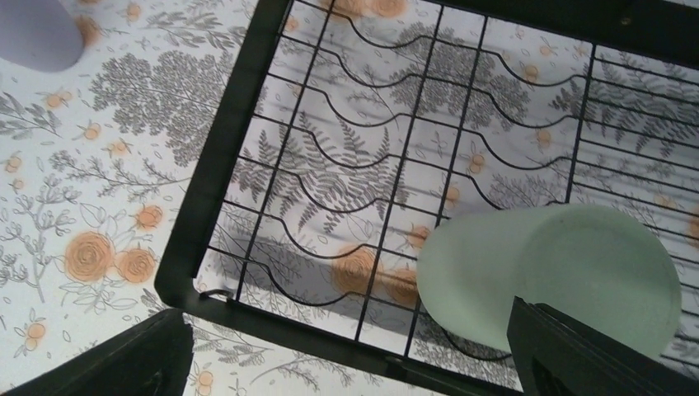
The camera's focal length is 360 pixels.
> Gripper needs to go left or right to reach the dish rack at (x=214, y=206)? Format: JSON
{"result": "left"}
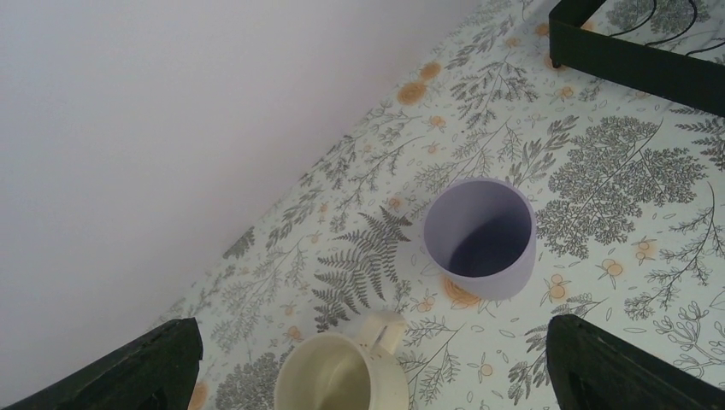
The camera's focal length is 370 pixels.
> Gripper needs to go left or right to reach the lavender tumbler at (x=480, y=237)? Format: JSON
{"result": "right"}
